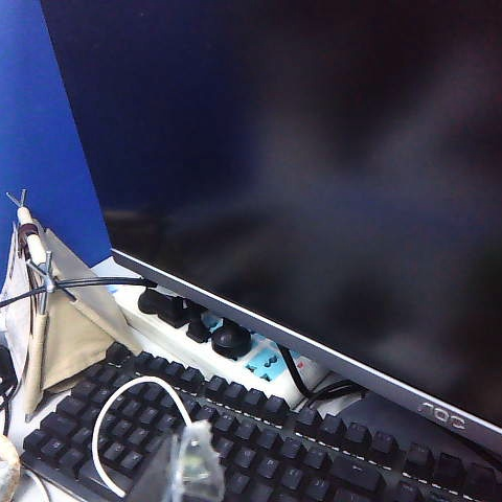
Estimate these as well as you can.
The forward offset of the monitor at pixel [352, 188] from the gripper's fingertips along the approach axis is 0.142 m.
The arm's lateral step to align the jaws with the monitor at pixel [352, 188] is 0.066 m to the right.
